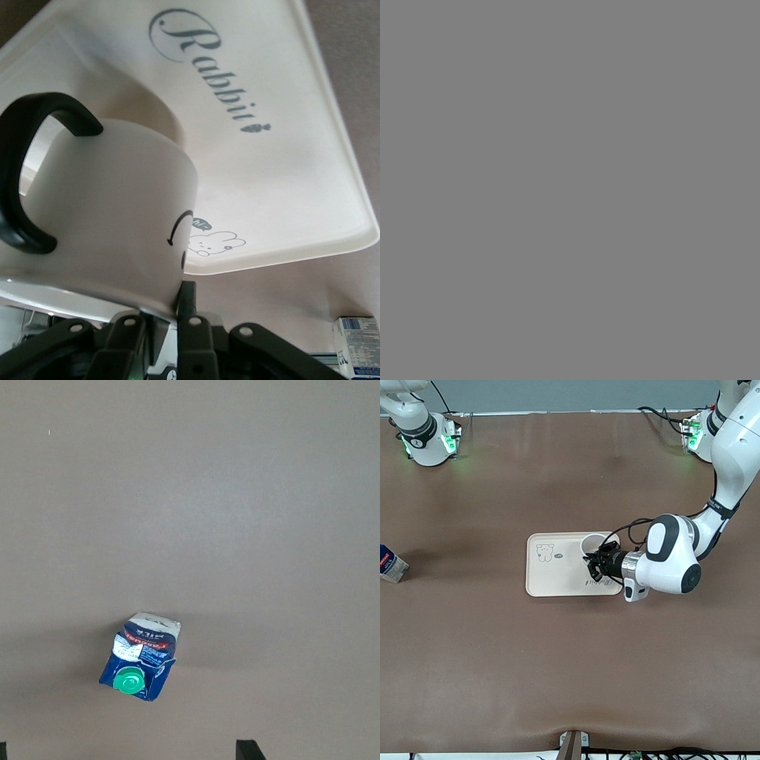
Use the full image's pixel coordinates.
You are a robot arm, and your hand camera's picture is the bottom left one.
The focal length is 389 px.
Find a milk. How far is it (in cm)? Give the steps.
Location: (143, 661)
Opposite edges: (113, 644), (172, 665)
Apparent size = √((172 - 113)² + (665 - 644)²) = 63 px
Actual size ≈ 7.5 cm
Distance = focal length × actual size / apparent size = 389 × 7.5 / 63 = 46.3 cm
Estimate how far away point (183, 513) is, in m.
0.604
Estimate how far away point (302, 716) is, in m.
0.643
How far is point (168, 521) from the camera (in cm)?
60.6
